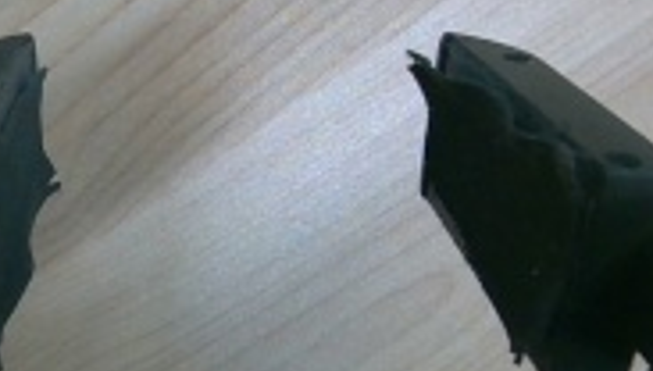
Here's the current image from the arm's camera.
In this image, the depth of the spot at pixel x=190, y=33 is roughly 5.4 inches.
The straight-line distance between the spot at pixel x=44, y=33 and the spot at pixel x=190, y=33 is 1.0 inches.
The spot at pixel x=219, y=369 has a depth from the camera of 5.9 inches.
